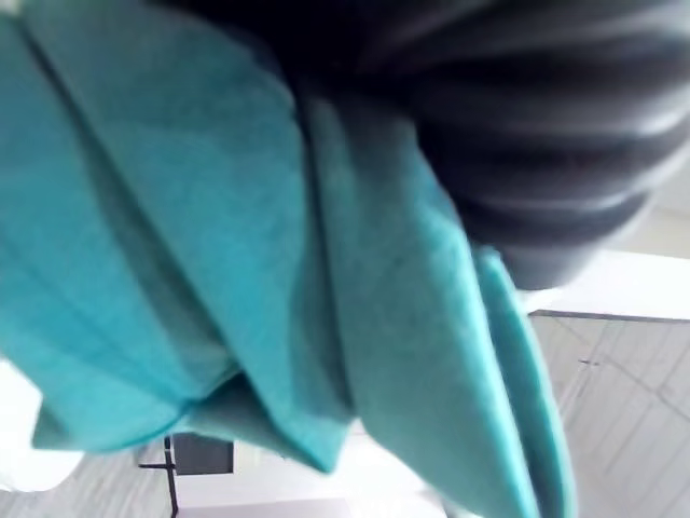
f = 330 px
need distance the spot at pixel <587, 258> to the spot at pixel <82, 442>
Report lengths in inches. No need to be exact. Answer: 5 inches
How far does the camera sit from the spot at pixel <465, 298>? Report lengths in inches. No need to be exact. Answer: 2 inches
Measure the spot at pixel <219, 41> to the spot at pixel <229, 214>, straight line. Report lengths in inches. No need to be exact. Answer: 1 inch
Which is farther from the spot the photo was taken from, the spot at pixel <219, 41> or the spot at pixel <82, 442>? Answer: The spot at pixel <82, 442>
Given the spot at pixel <41, 42> and the spot at pixel <587, 258>, return the one closer to the camera. Answer: The spot at pixel <41, 42>
